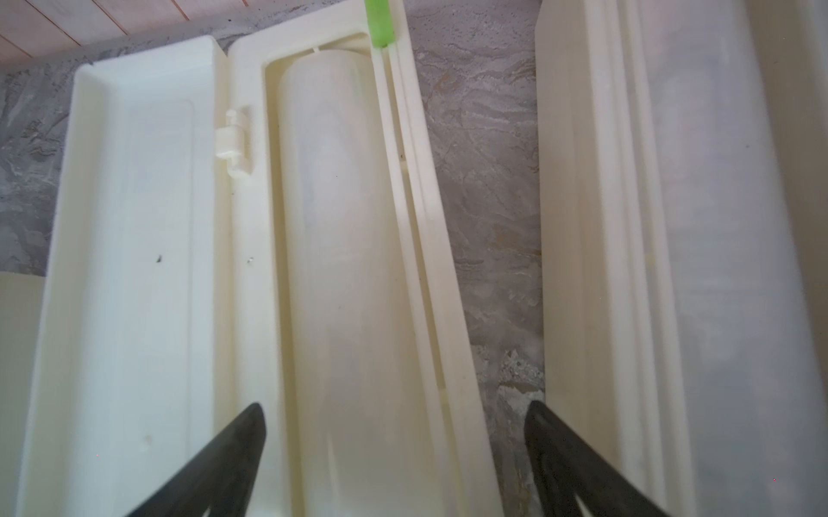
[request] The seated roll at pixel (341, 268) relative to the end effector axis, up/down, as seen from the wrist camera? Report lengths in cm. No need to be exact. Positive means down.
[reply] -3
[request] Is the seated roll at pixel (341, 268) right of the gripper or left of it?
[reply] left
[request] Moving forward 1.7 cm along where it's aimed, does the hand stay short of the seated roll at pixel (341, 268)?
[reply] yes
